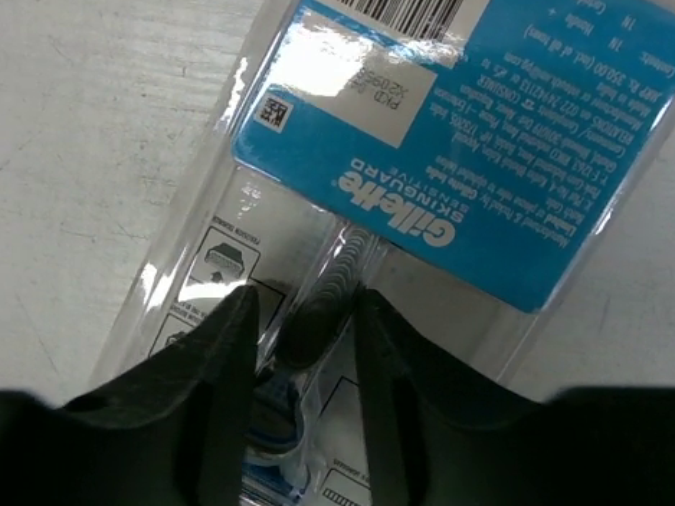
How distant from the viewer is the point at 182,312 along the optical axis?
16.1cm

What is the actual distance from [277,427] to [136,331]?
52mm

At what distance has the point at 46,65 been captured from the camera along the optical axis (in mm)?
149

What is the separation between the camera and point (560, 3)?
11.6 cm

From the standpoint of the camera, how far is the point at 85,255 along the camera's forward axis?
0.525ft

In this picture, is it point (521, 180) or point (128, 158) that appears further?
point (128, 158)

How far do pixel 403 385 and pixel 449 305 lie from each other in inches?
2.92

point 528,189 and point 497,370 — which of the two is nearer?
point 528,189

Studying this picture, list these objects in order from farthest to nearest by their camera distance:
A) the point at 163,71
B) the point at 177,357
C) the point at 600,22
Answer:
the point at 163,71
the point at 600,22
the point at 177,357

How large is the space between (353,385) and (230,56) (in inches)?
3.88

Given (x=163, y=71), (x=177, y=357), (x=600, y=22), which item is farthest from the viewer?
(x=163, y=71)

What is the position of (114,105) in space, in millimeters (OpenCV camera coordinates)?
(-61, -40, 150)

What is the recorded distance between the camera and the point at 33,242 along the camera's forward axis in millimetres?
160

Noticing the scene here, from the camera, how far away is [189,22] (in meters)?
0.144

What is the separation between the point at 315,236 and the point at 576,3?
0.268 ft

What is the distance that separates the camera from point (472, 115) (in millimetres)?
122

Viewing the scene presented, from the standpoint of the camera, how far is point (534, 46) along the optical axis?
11.8 centimetres

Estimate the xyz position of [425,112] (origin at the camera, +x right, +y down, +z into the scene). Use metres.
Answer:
(0.019, -0.031, 0.123)

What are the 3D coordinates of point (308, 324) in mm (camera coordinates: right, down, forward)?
(-7, 18, 145)

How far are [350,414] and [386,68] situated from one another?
0.080m

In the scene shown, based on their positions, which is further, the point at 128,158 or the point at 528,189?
the point at 128,158

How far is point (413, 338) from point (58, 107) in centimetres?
11.7

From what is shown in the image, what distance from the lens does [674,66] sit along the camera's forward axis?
0.117m
